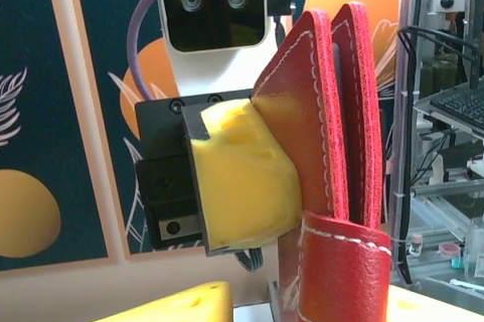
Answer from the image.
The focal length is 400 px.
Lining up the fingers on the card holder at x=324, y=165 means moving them five millimetres to the right and thirty-four millimetres up.
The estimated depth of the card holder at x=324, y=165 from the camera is eighty-two millimetres.
